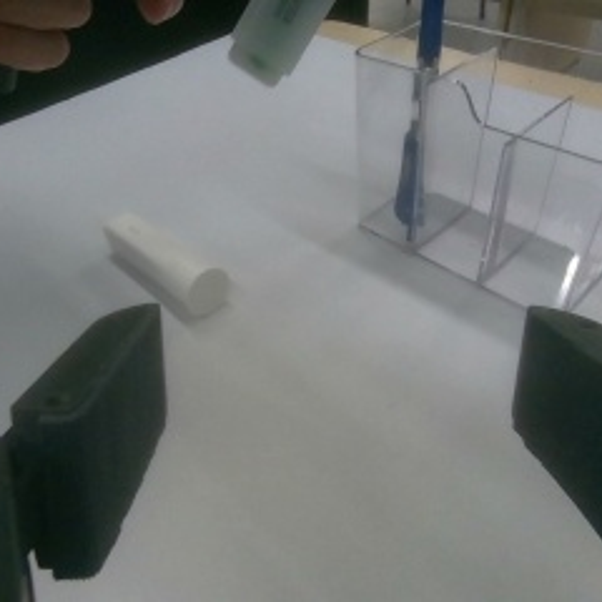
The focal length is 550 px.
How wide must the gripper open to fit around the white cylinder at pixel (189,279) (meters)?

0.024 meters

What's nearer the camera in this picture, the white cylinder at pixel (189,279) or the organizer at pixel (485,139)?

the organizer

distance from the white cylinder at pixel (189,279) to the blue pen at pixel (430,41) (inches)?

6.7 inches

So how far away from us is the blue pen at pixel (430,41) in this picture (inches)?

10.8 inches

